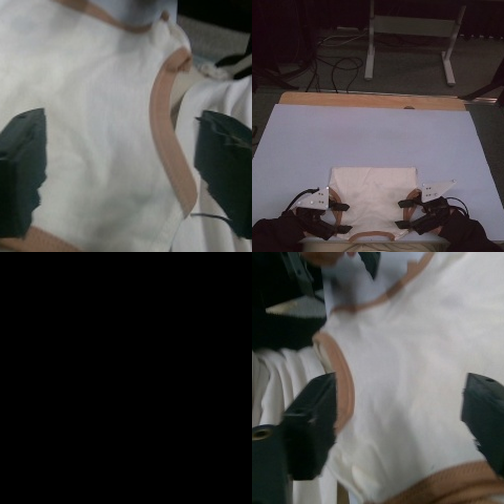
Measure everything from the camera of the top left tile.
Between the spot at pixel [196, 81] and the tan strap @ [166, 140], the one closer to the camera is the tan strap @ [166, 140].
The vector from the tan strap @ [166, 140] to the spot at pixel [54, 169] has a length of 7 centimetres.
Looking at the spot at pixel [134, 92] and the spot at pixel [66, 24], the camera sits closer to the spot at pixel [134, 92].
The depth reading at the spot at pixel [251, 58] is 34 centimetres.
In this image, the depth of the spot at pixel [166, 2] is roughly 30 centimetres.
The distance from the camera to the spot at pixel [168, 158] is 17 centimetres.
